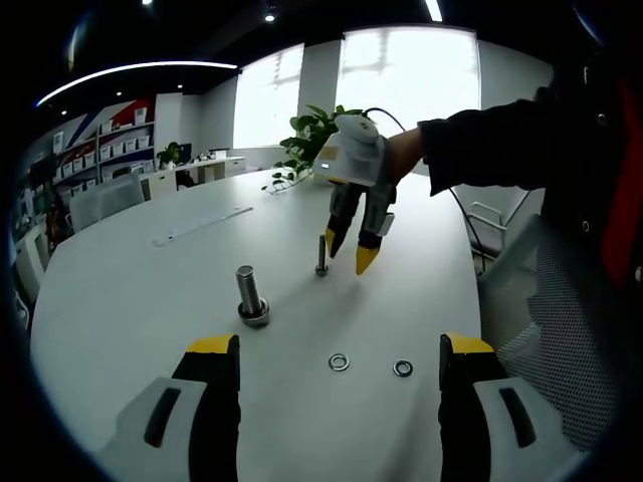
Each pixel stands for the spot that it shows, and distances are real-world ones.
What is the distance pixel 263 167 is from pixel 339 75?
1945mm

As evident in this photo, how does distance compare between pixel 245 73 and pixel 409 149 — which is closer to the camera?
pixel 409 149

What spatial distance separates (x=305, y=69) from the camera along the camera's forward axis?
2.292 m

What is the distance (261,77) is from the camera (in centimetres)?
277.0

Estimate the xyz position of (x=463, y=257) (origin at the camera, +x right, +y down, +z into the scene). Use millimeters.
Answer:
(270, 25, 385)

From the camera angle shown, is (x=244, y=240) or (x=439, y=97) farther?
(x=439, y=97)

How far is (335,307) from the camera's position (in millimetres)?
248

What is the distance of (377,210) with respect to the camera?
256 millimetres

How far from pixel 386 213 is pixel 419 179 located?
1409mm

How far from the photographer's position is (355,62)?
1.991 metres

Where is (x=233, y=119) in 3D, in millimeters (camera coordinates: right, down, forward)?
(-2009, -2516, 3383)

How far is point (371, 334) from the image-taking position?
0.211m

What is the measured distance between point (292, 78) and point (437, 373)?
12.103 feet

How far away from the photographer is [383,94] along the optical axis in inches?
79.85

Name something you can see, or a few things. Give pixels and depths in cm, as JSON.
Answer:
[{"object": "plant", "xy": [315, 132], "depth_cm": 74.2}]

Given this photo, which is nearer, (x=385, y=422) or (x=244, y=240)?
(x=385, y=422)

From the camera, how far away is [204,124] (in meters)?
3.847

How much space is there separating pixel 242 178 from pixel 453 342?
1173 millimetres
